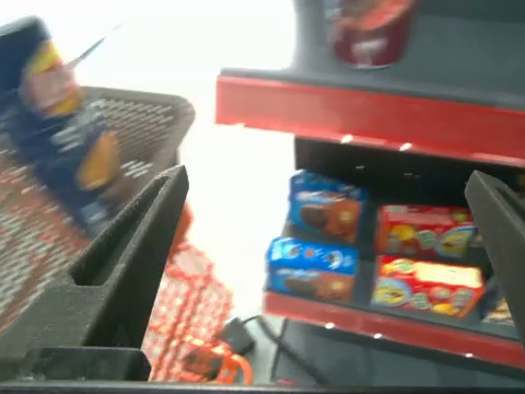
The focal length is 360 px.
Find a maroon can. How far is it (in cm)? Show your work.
Position in the image: (368, 22)
Edge pixels: (329, 33), (408, 33)
Apparent size = 408 - 329 = 79 px
Real size ≈ 6.1 cm
Distance from the camera = focal length * real size / apparent size = 360 * 6.1 / 79 = 27.8 cm
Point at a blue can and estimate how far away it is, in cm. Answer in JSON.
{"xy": [6, 64], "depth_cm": 19.7}
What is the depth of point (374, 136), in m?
0.281
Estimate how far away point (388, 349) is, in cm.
92.2
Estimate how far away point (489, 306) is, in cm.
54.8
